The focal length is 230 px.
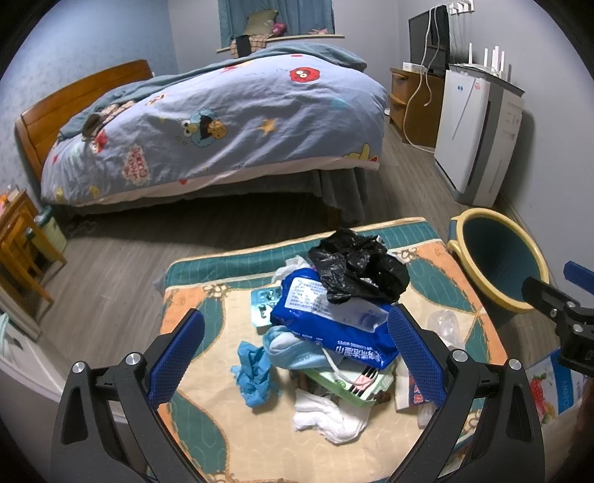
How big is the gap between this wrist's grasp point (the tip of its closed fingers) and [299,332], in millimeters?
92

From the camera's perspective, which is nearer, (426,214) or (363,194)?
(363,194)

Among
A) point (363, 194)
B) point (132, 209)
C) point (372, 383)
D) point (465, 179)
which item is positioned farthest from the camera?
point (132, 209)

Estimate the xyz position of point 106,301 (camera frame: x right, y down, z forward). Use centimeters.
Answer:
(-70.6, 20.8, 60.7)

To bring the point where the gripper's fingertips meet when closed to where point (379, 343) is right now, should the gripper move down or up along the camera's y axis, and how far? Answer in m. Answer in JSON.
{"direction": "down", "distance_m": 0.067}

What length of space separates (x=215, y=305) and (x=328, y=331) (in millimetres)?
202

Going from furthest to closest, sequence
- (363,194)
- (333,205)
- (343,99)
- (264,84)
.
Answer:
(363,194) > (333,205) > (264,84) > (343,99)

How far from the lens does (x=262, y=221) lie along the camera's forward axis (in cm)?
81.5

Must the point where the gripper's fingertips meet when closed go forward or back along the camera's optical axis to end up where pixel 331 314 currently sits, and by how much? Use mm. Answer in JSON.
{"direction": "forward", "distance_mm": 92}

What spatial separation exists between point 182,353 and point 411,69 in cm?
156.0

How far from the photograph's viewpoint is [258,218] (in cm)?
83.2

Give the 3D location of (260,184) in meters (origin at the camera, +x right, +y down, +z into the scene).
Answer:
(-0.107, -0.179, 0.651)

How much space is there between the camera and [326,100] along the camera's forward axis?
432 mm

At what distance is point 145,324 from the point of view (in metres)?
0.553

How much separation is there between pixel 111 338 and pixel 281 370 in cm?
65.0

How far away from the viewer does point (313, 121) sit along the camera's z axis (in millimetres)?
461

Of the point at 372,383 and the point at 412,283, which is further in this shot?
the point at 412,283

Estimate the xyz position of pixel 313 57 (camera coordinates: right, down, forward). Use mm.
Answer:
(49, -570, 518)

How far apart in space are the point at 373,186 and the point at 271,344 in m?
0.880

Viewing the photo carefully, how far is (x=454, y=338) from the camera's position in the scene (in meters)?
0.215

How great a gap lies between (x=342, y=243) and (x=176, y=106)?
2.145 feet

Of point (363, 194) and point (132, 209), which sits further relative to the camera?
point (132, 209)

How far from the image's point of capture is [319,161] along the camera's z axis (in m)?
0.505

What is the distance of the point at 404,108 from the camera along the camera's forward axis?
115.5cm

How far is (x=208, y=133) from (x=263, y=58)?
0.324m

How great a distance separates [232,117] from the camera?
20.41 inches

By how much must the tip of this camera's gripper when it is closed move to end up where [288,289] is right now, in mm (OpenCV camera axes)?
(-9, 10, 104)
